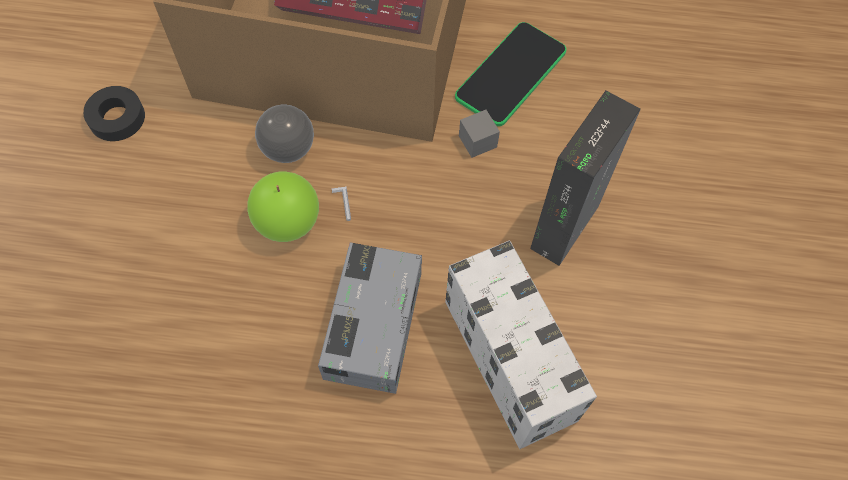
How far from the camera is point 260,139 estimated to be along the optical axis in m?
0.932

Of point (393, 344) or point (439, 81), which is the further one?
point (439, 81)

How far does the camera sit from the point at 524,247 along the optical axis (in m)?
0.932

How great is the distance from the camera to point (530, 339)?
2.562ft

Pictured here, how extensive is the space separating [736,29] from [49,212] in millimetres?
874

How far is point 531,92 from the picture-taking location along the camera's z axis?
1020 mm

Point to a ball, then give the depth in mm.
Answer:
(284, 133), 921 mm

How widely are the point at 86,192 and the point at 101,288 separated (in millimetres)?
125

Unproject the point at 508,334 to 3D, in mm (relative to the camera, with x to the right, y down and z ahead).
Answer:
(80, 89, 783)

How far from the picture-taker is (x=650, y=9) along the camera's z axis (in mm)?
1085

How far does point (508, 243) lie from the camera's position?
0.824 meters

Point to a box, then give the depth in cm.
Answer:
[371,318], 83.9 cm

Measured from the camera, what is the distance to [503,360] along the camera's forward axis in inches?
30.37

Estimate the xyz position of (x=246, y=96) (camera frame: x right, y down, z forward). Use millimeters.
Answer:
(-211, -171, 986)

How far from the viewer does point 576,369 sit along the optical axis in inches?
30.26

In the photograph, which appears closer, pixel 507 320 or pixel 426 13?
pixel 507 320

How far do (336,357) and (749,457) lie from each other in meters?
0.427

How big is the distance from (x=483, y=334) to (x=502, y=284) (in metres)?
0.053

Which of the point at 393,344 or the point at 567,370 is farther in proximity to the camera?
the point at 393,344
